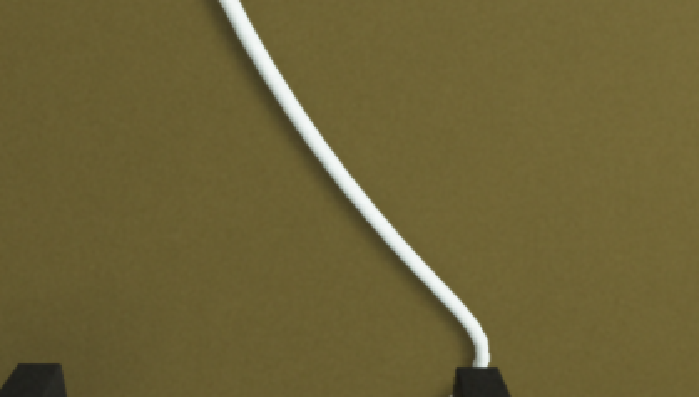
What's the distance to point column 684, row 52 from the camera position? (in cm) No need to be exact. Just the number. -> 17
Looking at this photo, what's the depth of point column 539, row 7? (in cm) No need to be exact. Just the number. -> 17
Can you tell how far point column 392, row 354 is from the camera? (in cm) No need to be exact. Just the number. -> 22
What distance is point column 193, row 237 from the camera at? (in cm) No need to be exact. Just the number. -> 20
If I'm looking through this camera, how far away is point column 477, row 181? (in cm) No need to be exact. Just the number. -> 19
